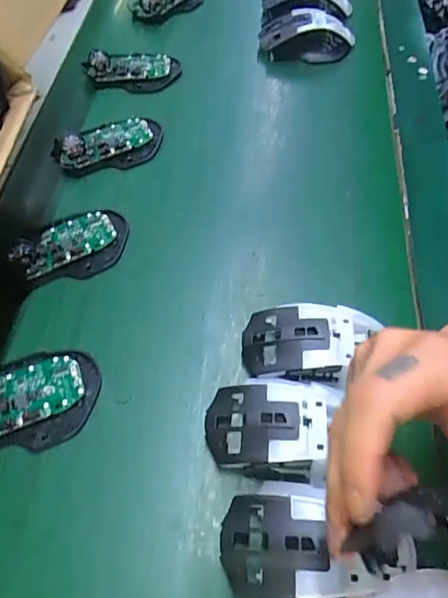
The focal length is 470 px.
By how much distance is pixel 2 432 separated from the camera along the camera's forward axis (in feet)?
1.087

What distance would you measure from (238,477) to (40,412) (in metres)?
0.150

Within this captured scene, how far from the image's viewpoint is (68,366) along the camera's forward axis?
1.174ft

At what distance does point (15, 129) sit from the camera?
34.7 centimetres

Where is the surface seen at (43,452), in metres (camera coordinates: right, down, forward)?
(-0.130, 0.110, 0.336)

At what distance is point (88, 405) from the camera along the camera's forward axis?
34.6cm

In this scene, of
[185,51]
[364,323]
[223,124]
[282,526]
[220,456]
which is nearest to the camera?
[282,526]

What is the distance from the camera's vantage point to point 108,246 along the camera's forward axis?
0.422 m

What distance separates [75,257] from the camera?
1.358 feet

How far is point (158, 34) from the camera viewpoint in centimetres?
61.2

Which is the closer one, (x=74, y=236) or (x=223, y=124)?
(x=74, y=236)

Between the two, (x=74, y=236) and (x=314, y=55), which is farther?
(x=314, y=55)

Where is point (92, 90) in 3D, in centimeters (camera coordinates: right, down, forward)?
(-15.7, -24.9, 55.4)

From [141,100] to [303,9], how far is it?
22.7cm

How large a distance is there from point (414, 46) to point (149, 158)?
14.83 inches

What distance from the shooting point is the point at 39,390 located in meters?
0.349

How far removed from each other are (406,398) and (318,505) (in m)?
0.132

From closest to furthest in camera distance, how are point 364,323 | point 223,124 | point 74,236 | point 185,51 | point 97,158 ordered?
point 364,323 < point 74,236 < point 97,158 < point 223,124 < point 185,51

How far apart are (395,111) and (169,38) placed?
0.308 meters

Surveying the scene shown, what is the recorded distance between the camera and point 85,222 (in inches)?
17.20

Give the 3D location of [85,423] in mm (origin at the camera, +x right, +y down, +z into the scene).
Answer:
(-101, 91, 342)

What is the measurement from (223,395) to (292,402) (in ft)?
0.172

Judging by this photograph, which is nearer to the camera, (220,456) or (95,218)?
(220,456)
